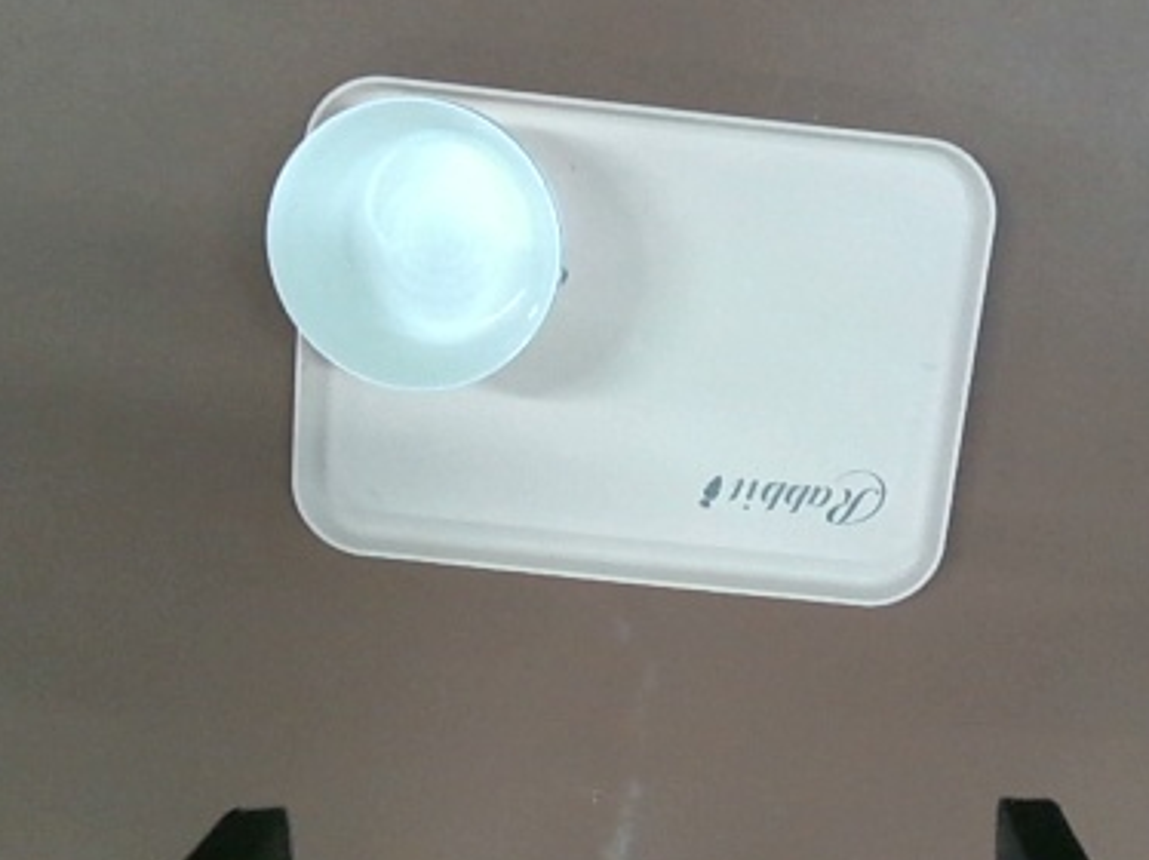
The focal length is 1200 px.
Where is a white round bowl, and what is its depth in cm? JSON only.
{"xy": [413, 222], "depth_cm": 52.2}
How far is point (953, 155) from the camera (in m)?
0.532
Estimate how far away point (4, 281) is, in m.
0.541
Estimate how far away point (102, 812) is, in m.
0.598
